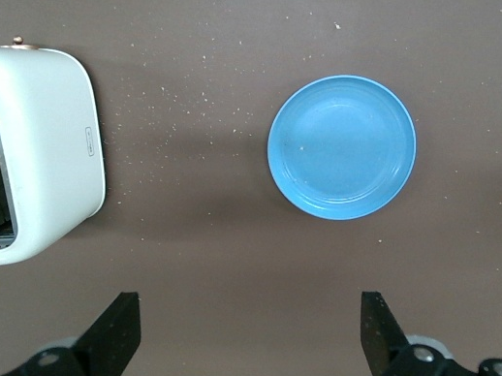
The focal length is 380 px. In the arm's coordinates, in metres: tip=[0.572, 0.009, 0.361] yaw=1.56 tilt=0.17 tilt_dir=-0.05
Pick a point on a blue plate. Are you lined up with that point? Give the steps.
Blue plate: at (342, 140)
Going straight down, the gripper lands at: (268, 138)
Error right in the image ≈ 0.101 m
Error up in the image ≈ -0.008 m
Image right, in the arm's axes = (cos(yaw), sin(yaw)) = (cos(1.56), sin(1.56)) = (0.011, 1.000)
Image up, in the arm's axes = (-sin(yaw), cos(yaw)) = (-1.000, 0.011)
Move = error right * image right + error up * image up = 0.101 * (0.011, 1.000) + (-0.008) * (-1.000, 0.011) = (0.009, 0.101) m
Target = tip + move = (0.572, 0.009) + (0.009, 0.101) = (0.581, 0.110) m
Length of the move = sqrt(0.009^2 + 0.101^2) = 0.101 m
Lined up (within 0.02 m)? 0.101 >= 0.02, so no
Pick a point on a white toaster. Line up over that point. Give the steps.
White toaster: at (32, 148)
Going straight down, the gripper lands at: (268, 138)
Error right in the image ≈ -0.230 m
Error up in the image ≈ 0.023 m (measured parallel to the ground, though from here the point appears below the landing spot)
Image right, in the arm's axes = (cos(yaw), sin(yaw)) = (cos(1.56), sin(1.56)) = (0.011, 1.000)
Image up, in the arm's axes = (-sin(yaw), cos(yaw)) = (-1.000, 0.011)
Move = error right * image right + error up * image up = -0.230 * (0.011, 1.000) + 0.023 * (-1.000, 0.011) = (-0.026, -0.230) m
Target = tip + move = (0.572, 0.009) + (-0.026, -0.230) = (0.546, -0.221) m
Length of the move = sqrt((-0.026)^2 + (-0.230)^2) = 0.231 m
Lined up before the move (within 0.02 m)? 0.231 >= 0.02, so no
